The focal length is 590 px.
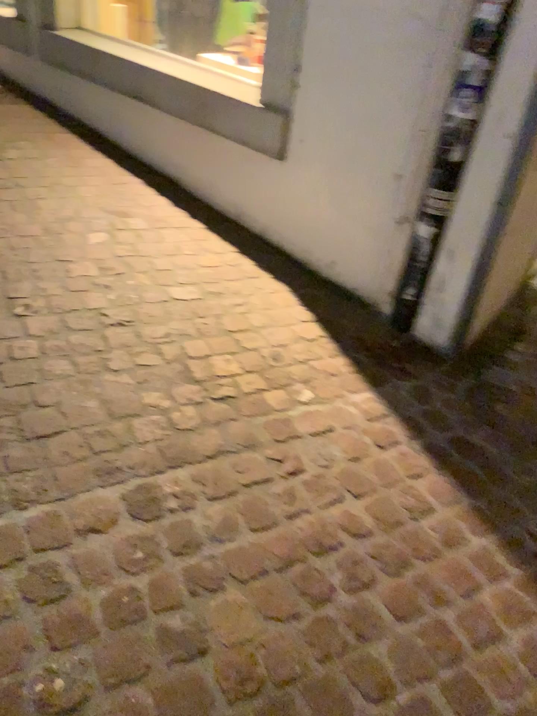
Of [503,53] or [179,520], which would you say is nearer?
[179,520]

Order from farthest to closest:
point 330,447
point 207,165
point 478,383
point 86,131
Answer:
point 86,131, point 207,165, point 478,383, point 330,447

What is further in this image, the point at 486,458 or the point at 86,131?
the point at 86,131

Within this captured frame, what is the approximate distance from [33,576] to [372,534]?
31.7 inches

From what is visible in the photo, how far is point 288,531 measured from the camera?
1471 millimetres

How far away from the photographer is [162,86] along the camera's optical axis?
109 inches

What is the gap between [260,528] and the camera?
1.46 m

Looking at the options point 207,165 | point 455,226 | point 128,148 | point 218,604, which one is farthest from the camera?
point 128,148

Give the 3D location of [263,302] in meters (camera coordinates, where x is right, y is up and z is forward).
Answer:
(-0.02, 0.19, 2.34)

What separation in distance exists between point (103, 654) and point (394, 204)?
1.71 meters

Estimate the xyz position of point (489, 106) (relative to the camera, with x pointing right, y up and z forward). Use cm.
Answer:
(69, 76, 183)

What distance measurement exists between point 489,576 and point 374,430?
0.53m

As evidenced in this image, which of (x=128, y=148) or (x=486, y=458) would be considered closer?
(x=486, y=458)

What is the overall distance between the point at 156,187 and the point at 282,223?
2.54 feet

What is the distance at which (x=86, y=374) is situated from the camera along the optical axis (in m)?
1.78

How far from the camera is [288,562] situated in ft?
4.59

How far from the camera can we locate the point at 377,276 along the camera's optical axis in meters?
2.33

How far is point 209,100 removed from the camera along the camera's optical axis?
8.60ft

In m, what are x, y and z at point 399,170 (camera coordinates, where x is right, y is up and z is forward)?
(0.47, 0.64, 2.11)

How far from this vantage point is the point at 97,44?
322cm

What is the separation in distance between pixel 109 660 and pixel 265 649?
1.03 feet

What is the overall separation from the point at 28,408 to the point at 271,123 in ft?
4.92

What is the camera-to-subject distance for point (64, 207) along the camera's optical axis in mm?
2609
